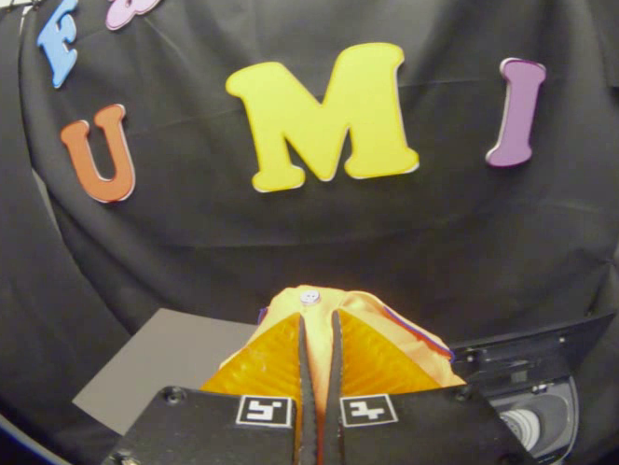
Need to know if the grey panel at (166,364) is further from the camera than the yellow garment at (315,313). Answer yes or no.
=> Yes.
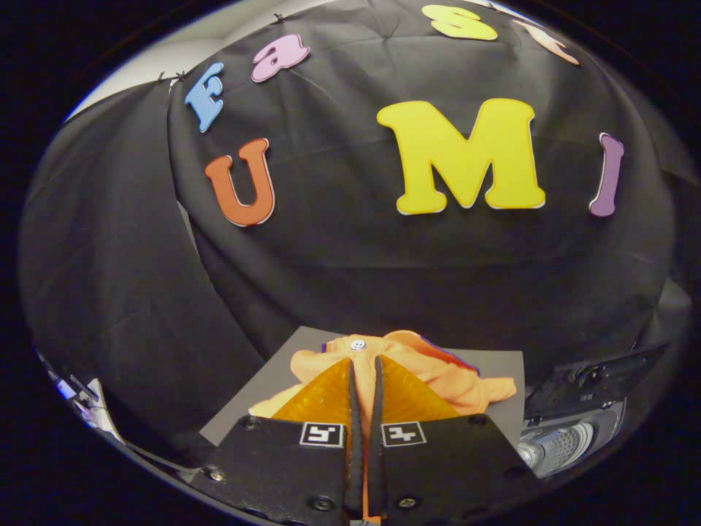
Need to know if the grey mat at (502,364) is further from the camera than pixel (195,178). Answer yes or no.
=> No.
